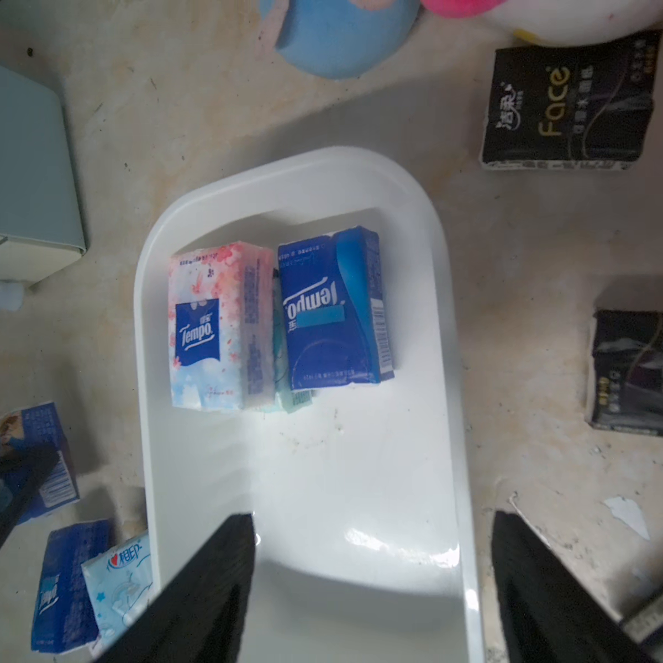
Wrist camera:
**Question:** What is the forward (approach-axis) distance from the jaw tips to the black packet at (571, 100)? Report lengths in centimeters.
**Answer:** 11.2 cm.

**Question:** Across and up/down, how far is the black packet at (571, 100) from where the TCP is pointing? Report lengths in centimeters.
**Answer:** Right by 8.6 cm; up by 9.7 cm.

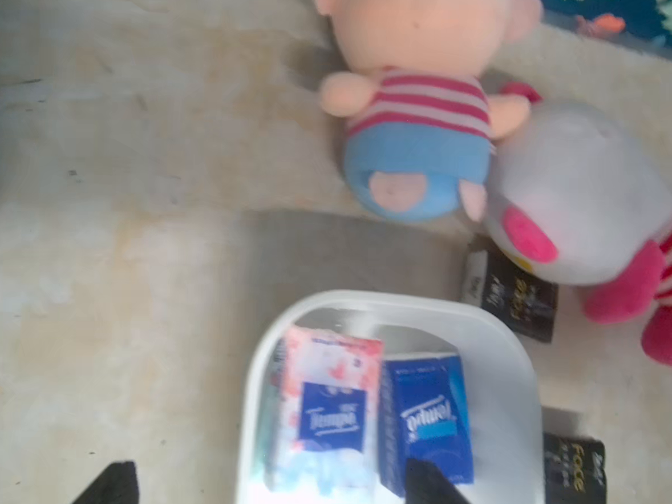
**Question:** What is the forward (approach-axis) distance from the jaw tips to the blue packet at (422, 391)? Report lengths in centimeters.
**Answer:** 10.2 cm.

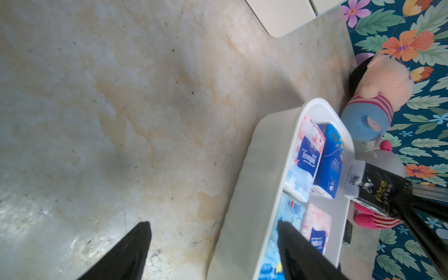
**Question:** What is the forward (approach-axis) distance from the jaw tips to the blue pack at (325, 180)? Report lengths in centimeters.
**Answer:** 7.5 cm.

